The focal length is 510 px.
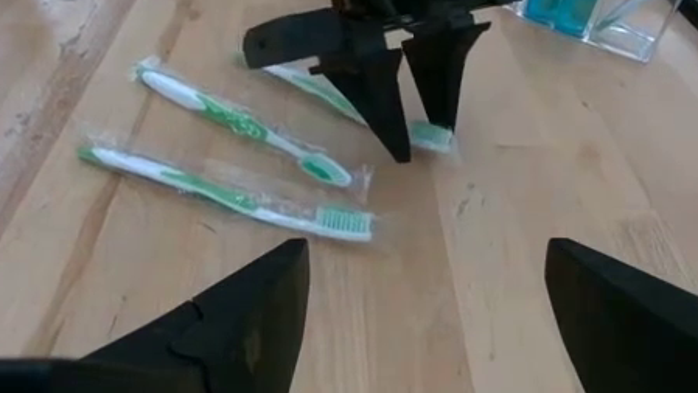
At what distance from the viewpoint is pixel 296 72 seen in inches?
14.56

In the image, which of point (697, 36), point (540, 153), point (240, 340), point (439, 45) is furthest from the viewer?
point (697, 36)

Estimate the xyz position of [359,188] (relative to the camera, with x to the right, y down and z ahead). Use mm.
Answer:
(7, -5, 300)

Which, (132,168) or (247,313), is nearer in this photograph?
(247,313)

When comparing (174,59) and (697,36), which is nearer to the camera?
(174,59)

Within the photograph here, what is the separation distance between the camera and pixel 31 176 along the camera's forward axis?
0.294 metres

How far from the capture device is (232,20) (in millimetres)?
419

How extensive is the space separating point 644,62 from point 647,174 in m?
0.153

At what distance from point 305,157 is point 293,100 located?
68 millimetres

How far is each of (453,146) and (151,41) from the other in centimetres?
24.7

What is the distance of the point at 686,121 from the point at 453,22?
21.3 centimetres

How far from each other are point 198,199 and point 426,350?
15.0 centimetres

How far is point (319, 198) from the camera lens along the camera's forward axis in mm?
294

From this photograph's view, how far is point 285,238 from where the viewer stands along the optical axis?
27.4cm

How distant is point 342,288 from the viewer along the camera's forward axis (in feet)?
0.836

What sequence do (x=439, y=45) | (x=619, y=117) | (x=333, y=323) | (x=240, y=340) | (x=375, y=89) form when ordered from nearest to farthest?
(x=240, y=340) → (x=333, y=323) → (x=375, y=89) → (x=439, y=45) → (x=619, y=117)

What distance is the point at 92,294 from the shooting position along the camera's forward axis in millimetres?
246

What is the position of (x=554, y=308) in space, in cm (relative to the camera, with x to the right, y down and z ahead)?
(4.2, 2.3, 10.1)

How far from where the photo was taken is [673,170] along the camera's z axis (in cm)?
32.7

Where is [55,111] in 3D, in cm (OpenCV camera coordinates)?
(-18.9, -5.6, 33.2)

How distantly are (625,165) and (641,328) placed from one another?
0.974 ft

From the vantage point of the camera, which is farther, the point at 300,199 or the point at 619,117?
the point at 619,117

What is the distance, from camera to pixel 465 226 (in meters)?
0.286
